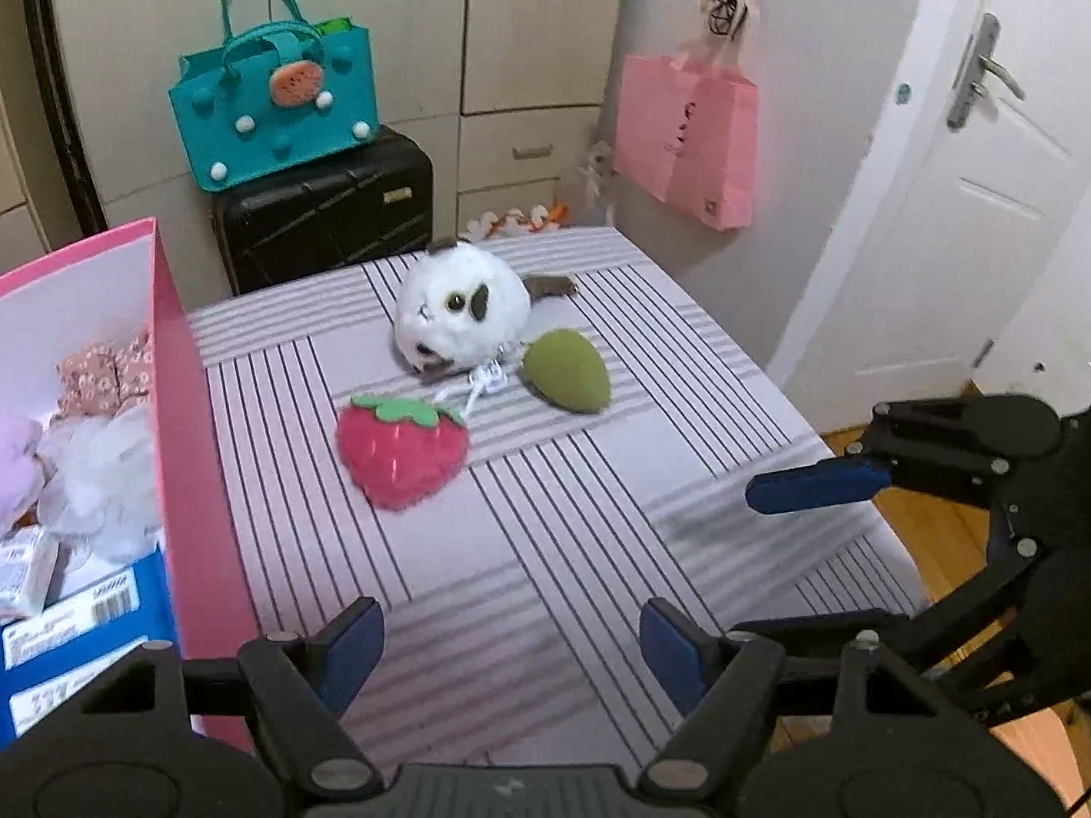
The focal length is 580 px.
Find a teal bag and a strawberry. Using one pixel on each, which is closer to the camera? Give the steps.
Teal bag: at (277, 116), depth ≈ 66.3 cm
Strawberry: at (404, 454), depth ≈ 26.4 cm
Comparison: 26.4 < 66.3
Closer to the camera: strawberry
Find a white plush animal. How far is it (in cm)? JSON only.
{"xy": [462, 308], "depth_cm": 29.6}
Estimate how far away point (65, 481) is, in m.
0.216
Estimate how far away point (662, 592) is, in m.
0.268
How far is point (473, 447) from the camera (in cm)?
31.1
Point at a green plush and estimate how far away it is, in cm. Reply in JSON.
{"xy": [570, 374], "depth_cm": 31.5}
